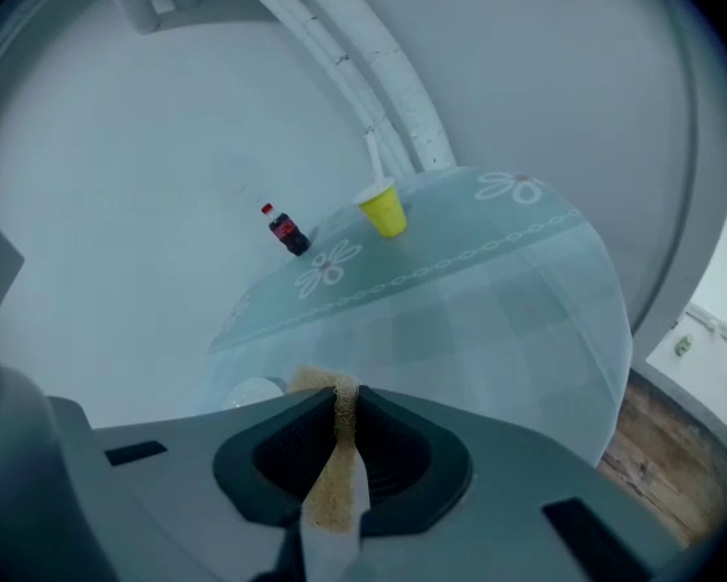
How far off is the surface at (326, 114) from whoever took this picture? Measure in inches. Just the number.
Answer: 26.0
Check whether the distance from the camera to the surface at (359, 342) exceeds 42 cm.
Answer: no
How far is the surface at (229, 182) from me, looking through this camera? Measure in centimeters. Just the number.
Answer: 62.1
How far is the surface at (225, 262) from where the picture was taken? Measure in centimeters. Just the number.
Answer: 72.5
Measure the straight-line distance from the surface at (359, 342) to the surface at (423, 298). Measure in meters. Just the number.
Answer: 0.079
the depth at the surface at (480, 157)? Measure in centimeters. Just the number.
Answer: 49.5
